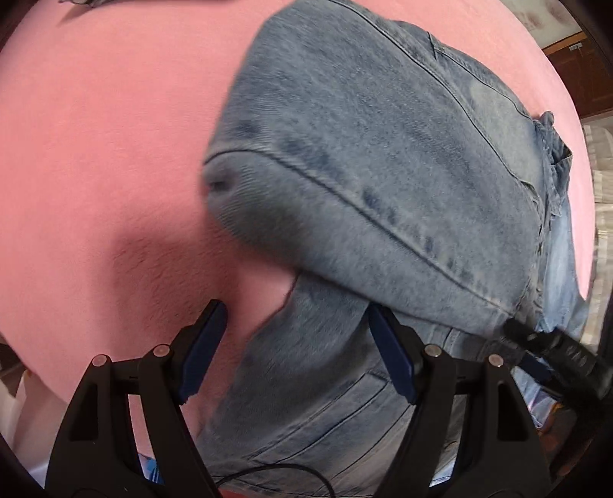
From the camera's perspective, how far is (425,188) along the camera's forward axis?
0.134 metres

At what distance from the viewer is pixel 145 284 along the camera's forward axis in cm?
11.1

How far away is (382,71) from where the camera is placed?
123 millimetres

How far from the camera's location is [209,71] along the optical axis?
0.354 ft

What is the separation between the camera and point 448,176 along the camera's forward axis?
0.144 meters

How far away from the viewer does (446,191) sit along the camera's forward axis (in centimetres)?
14.2

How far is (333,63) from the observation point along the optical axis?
0.370 ft

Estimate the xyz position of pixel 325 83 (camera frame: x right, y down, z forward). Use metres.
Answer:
(0.013, -0.093, 0.111)

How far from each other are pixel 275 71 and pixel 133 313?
162 millimetres

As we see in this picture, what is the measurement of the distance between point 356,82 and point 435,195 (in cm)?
9.0

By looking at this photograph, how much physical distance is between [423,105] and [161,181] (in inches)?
7.13

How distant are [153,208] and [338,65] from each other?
140 millimetres

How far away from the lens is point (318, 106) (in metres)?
0.109

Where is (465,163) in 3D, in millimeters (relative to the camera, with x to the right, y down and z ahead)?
(129, -66, 146)
